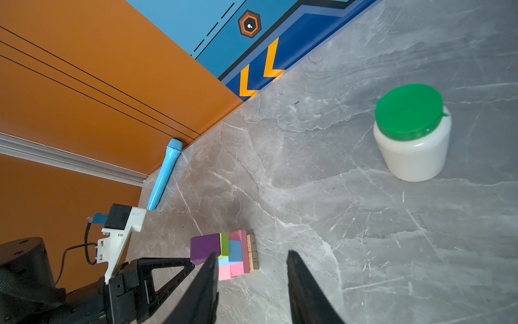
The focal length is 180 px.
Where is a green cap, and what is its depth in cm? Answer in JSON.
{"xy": [409, 114], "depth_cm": 13.4}
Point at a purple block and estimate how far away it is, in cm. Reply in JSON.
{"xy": [205, 244], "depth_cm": 26.0}
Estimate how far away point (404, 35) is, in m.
0.261
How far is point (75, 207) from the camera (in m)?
0.636
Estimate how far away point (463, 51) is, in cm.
21.1
